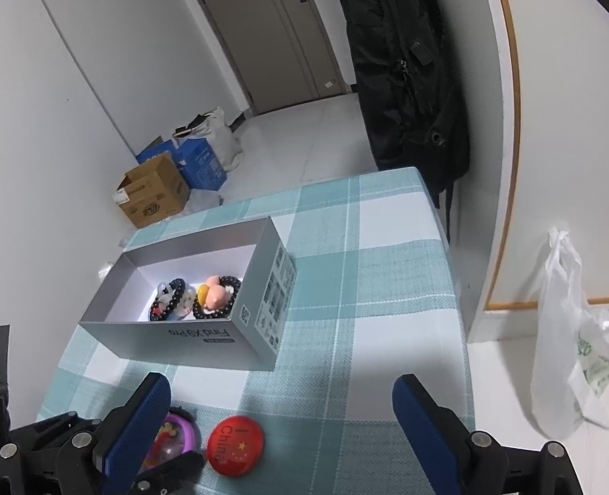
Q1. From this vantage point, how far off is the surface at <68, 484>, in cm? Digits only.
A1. 3

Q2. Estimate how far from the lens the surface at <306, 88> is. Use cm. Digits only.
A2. 226

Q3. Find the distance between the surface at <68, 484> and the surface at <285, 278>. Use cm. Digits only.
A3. 21

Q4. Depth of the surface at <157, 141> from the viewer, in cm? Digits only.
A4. 142

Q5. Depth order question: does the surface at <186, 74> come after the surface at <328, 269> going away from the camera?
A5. yes

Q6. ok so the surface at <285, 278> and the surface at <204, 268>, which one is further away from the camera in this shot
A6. surface at <204, 268>

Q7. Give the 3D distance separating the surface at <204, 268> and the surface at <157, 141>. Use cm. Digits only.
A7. 148

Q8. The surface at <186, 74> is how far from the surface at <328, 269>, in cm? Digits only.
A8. 210

